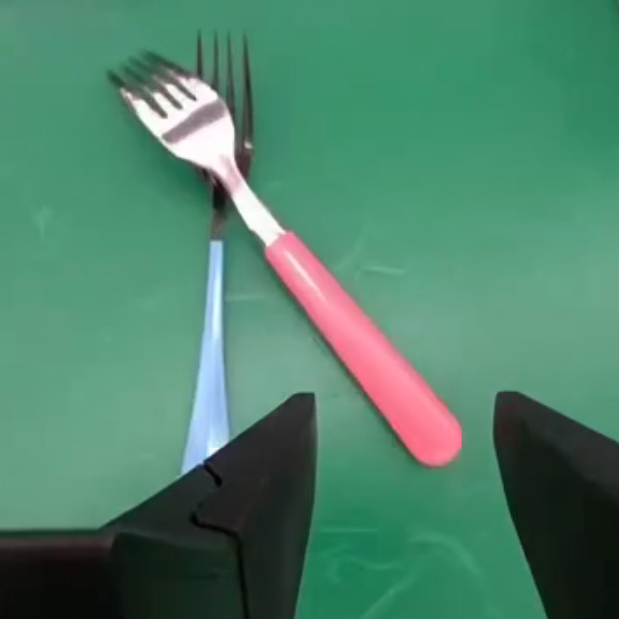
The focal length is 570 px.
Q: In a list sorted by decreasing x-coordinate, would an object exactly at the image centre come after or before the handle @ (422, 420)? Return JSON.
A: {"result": "after"}
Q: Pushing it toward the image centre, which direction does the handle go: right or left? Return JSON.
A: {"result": "left"}
